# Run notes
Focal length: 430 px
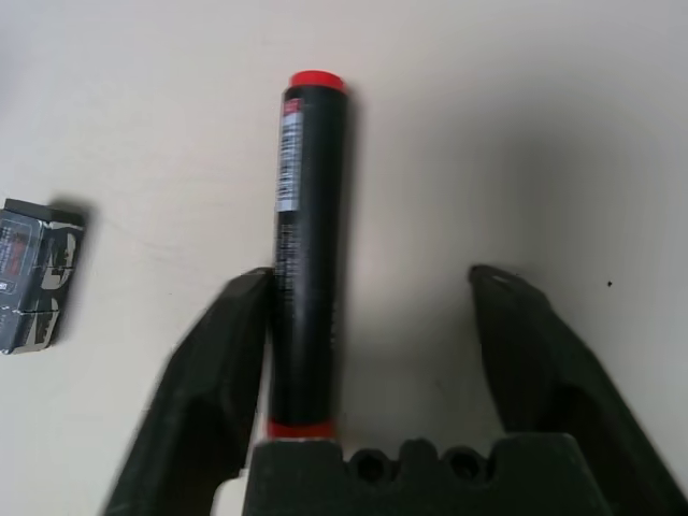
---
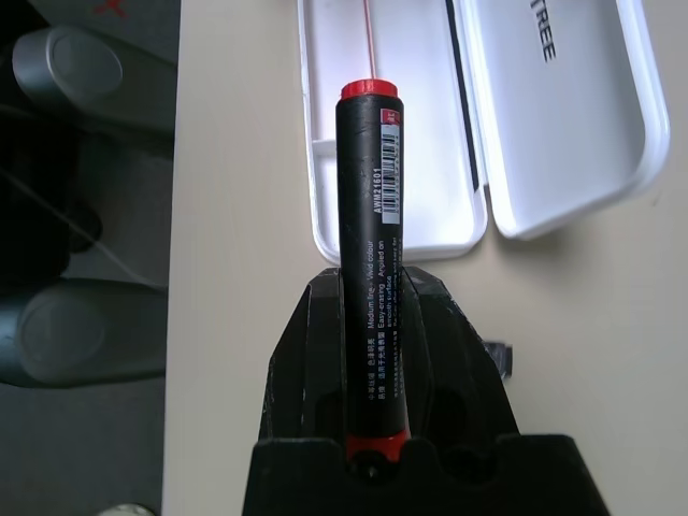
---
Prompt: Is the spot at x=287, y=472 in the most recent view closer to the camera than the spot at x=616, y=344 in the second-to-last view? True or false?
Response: true

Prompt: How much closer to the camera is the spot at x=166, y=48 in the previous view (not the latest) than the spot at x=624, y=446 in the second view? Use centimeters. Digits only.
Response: 7.4

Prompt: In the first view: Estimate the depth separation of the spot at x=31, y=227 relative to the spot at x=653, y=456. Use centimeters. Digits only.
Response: 5.3

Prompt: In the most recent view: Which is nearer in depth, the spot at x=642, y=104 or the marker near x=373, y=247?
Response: marker near x=373, y=247

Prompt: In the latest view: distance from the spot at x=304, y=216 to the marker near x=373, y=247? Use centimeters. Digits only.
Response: 11.8

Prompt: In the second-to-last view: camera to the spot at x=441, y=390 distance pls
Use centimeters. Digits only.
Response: 11.7

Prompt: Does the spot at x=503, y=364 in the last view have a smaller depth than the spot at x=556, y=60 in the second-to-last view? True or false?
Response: false

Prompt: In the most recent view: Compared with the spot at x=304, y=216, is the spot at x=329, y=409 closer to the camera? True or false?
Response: true

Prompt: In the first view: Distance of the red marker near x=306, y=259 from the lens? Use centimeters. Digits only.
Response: 11.3

